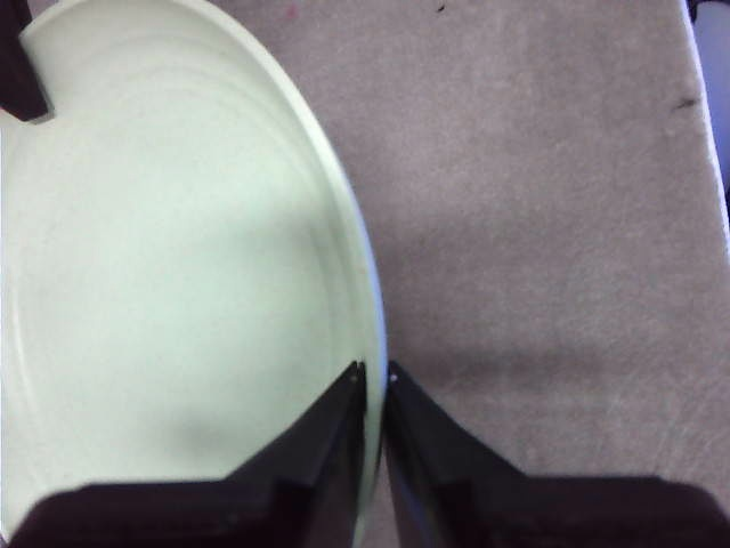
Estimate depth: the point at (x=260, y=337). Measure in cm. It's 16cm away.
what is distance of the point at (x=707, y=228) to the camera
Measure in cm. Looks like 25cm.
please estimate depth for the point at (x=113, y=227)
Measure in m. Roughly 0.18m.
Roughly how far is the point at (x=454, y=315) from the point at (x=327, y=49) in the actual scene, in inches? roughly 9in
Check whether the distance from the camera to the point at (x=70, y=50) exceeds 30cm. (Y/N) N
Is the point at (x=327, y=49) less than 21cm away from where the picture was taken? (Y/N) N
